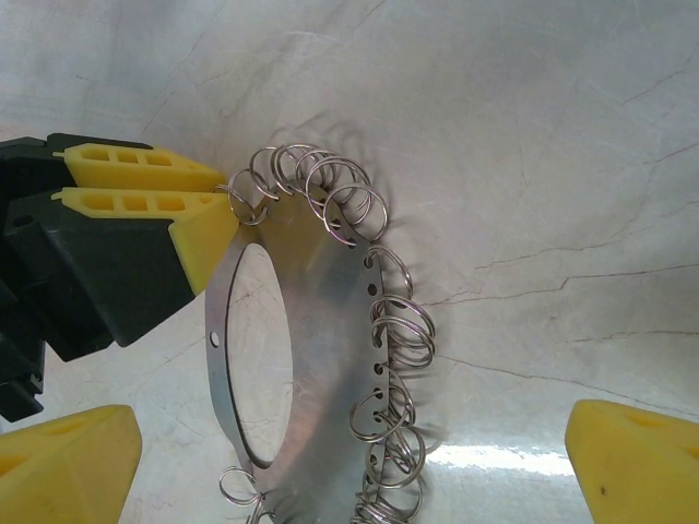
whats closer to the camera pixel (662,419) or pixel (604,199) Pixel (662,419) is nearer.
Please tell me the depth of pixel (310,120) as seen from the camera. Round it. Depth: 16 centimeters.
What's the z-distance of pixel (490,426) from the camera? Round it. It's roughly 14 centimeters from the lens.
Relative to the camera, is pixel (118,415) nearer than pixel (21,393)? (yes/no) Yes
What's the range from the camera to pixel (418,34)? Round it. 13 centimeters.
